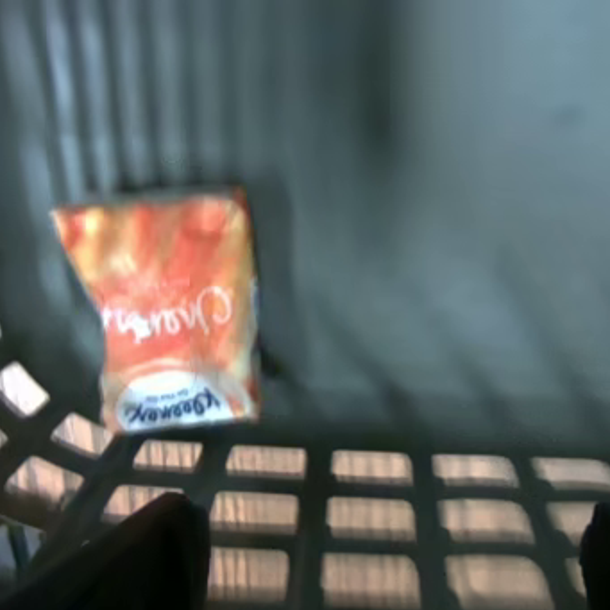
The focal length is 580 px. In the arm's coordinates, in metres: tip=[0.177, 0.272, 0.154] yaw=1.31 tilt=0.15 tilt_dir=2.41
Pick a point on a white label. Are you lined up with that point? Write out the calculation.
White label: pixel (169, 399)
Going straight down, the gripper lands at: (366, 301)
Offset right in the image ≈ -0.067 m
Offset up in the image ≈ -0.025 m
Image right, in the arm's axes = (cos(yaw), sin(yaw)) = (cos(1.31), sin(1.31)) = (0.258, 0.966)
Image up, in the arm's axes = (-sin(yaw), cos(yaw)) = (-0.966, 0.258)
Move = offset right × image right + offset up × image up = -0.067 × (0.258, 0.966) + (-0.025) × (-0.966, 0.258) = (0.007, -0.071) m
Goal = tip + move = (0.177, 0.272) + (0.007, -0.071) = (0.184, 0.201) m
Length of the move = √(0.007² + (-0.071)²) = 0.071 m
Lined up (within 0.02 m)? 0.071 ≥ 0.02, so no
